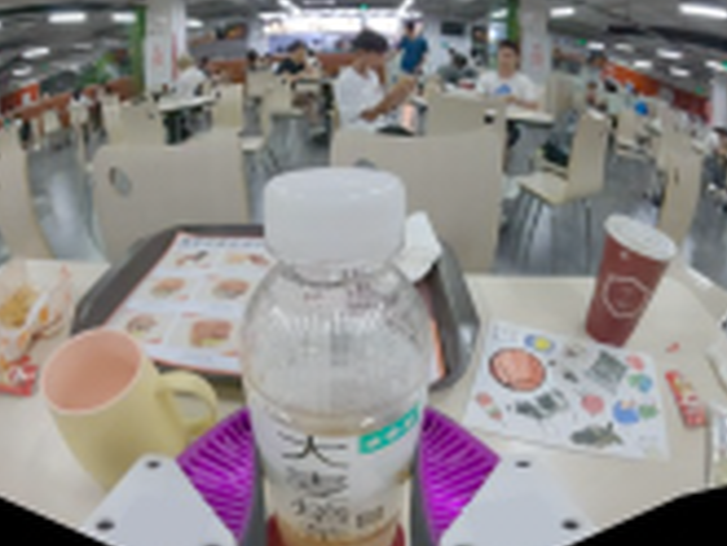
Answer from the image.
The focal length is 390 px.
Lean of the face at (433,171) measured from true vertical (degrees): 17 deg
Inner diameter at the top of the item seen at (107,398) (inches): 3.1 inches
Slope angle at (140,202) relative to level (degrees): 74 deg
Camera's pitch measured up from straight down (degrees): 58 deg
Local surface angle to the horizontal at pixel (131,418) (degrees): 82 deg
